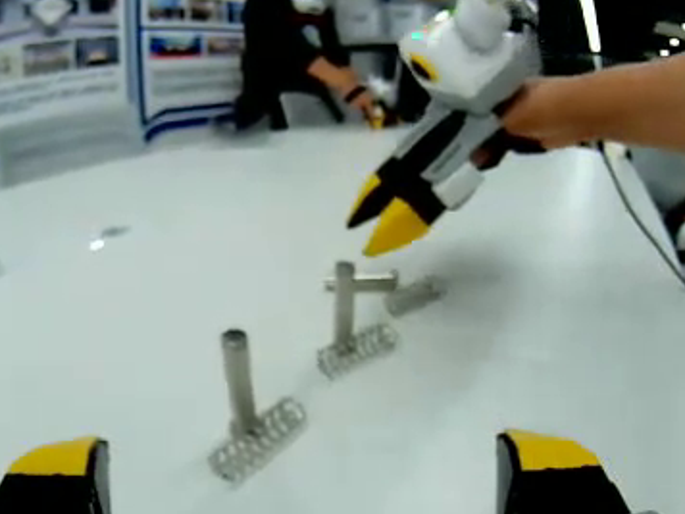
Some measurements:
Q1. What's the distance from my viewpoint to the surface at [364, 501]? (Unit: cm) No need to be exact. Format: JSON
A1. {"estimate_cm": 15}

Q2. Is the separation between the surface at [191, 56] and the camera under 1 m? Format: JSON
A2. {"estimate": false}

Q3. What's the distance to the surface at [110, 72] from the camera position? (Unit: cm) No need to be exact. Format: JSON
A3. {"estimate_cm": 176}

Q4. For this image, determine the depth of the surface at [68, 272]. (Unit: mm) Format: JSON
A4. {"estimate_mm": 332}

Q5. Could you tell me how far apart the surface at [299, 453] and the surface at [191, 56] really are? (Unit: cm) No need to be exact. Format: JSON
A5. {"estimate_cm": 249}

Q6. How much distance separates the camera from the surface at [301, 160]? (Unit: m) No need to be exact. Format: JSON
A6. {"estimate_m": 0.83}

